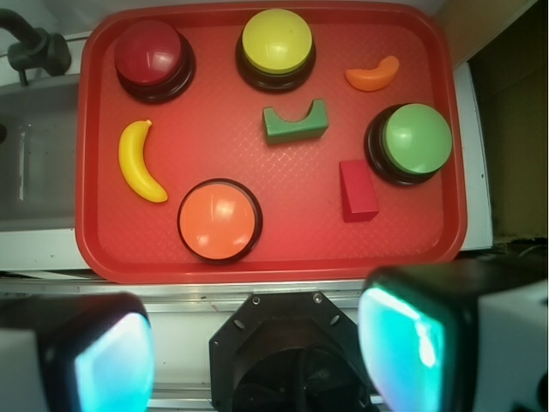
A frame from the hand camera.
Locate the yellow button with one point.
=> (276, 43)
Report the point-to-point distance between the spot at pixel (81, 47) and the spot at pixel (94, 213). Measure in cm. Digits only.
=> 20.2
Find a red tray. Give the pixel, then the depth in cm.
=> (283, 258), 29.6 cm
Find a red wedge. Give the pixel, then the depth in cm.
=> (358, 190), 29.0 cm
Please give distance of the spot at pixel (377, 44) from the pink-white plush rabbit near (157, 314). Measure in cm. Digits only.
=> not in frame
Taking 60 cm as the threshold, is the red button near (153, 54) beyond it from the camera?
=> no
